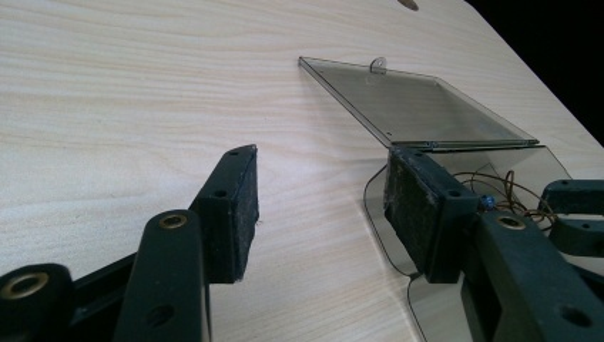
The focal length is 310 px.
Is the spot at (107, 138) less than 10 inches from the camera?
yes
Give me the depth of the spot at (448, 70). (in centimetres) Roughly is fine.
38 centimetres
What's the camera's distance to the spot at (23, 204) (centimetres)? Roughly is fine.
12 centimetres
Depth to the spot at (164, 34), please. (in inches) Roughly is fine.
8 inches
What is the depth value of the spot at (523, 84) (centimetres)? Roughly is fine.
48 centimetres
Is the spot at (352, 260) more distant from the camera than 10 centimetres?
yes
